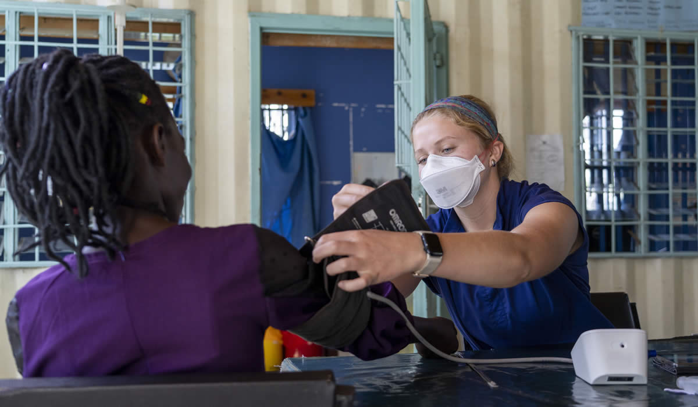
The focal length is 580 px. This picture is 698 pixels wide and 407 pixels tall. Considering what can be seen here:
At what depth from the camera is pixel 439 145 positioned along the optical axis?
169cm

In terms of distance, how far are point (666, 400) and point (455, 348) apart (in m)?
0.46

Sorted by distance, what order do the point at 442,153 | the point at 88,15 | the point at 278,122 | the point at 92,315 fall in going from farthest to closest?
the point at 278,122, the point at 88,15, the point at 442,153, the point at 92,315

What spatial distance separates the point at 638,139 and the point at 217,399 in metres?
3.45

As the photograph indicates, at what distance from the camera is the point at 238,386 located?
66cm

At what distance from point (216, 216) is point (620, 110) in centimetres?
248

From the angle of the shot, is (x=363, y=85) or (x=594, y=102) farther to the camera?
(x=363, y=85)

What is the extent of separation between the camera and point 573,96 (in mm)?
3439

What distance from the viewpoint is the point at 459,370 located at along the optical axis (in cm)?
120

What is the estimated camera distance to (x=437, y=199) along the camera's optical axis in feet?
5.73

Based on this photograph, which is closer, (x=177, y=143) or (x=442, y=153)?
(x=177, y=143)

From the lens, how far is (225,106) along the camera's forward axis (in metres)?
3.17

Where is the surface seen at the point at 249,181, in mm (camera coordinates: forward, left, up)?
(3184, 549, 123)

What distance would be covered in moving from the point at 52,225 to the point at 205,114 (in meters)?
2.44

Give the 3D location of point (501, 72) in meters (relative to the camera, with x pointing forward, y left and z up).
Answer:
(3.42, -0.90, 0.78)

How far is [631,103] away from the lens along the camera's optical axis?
3.51 meters

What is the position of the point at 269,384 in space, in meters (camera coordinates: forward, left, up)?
(0.66, 0.09, -0.21)

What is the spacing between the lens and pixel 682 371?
1142mm

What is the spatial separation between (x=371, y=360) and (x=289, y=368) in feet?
0.61

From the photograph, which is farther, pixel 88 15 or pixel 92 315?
pixel 88 15

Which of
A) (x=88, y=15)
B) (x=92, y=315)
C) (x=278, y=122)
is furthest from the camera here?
(x=278, y=122)

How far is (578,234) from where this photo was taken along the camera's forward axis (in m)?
1.49

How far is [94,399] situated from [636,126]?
3551 millimetres
